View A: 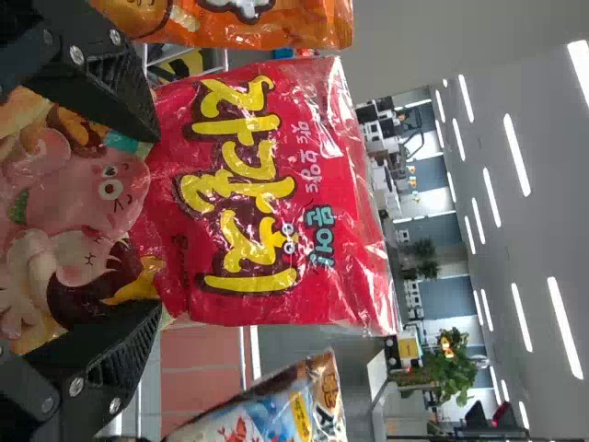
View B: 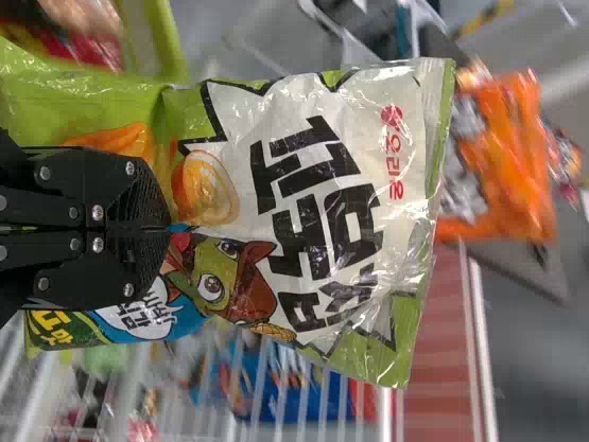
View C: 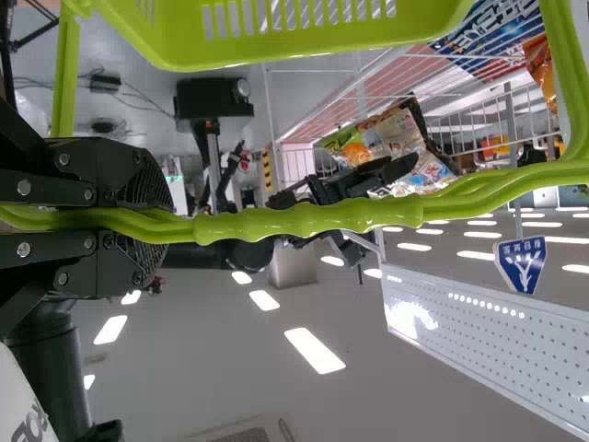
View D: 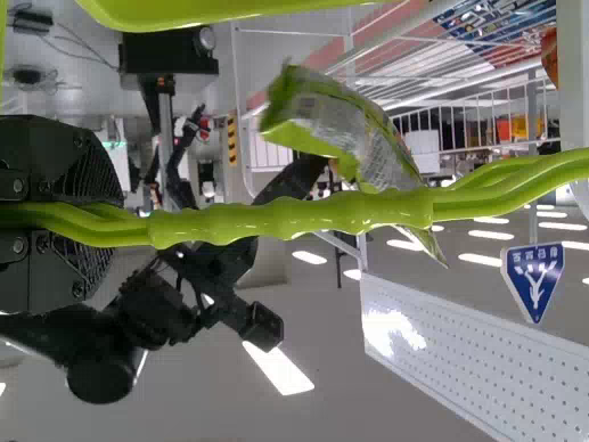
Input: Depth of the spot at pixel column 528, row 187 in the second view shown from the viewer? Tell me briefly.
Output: Estimated at 13.7 inches.
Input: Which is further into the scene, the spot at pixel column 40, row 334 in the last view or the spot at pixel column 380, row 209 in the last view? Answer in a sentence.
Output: The spot at pixel column 40, row 334 in the last view is the more distant one.
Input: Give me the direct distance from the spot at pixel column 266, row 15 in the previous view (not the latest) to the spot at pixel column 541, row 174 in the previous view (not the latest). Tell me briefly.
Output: About 9.6 inches apart.
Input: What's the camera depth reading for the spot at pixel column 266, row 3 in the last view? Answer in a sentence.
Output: The depth is 12.0 inches.
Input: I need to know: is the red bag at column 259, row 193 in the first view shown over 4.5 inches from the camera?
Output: yep
